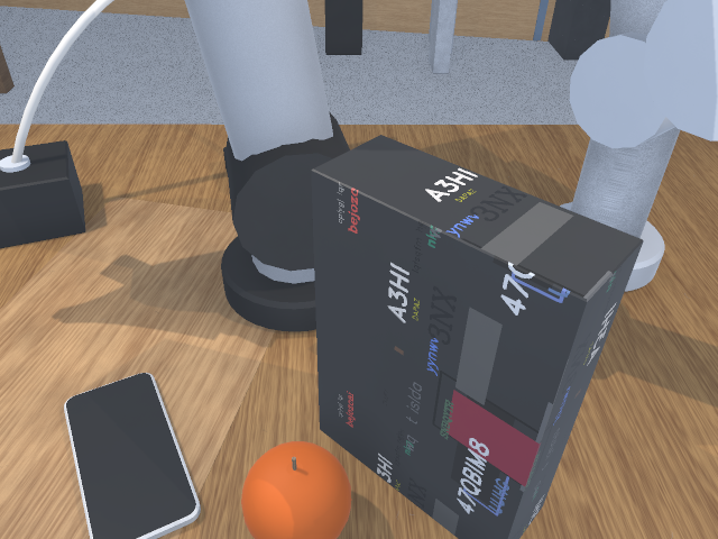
Along the camera's viewing axis, the box at (x=457, y=329) is 12.0 in out.
Pixel (x=205, y=270) appears at a camera distance of 24.1 in.
The distance separating the box at (x=457, y=329) and the phone at (x=129, y=462) is roughly 10.5 in.
In camera coordinates, the phone at (x=129, y=462) has a depth of 16.8 in.
Between pixel (x=125, y=70) and pixel (x=337, y=401), the one that lies farther from the camera is pixel (x=125, y=70).
Between pixel (x=163, y=491) and pixel (x=433, y=173), the one closer to the camera is pixel (x=433, y=173).
Between pixel (x=258, y=474) and pixel (x=169, y=235), the one that lies farther from the camera is pixel (x=169, y=235).
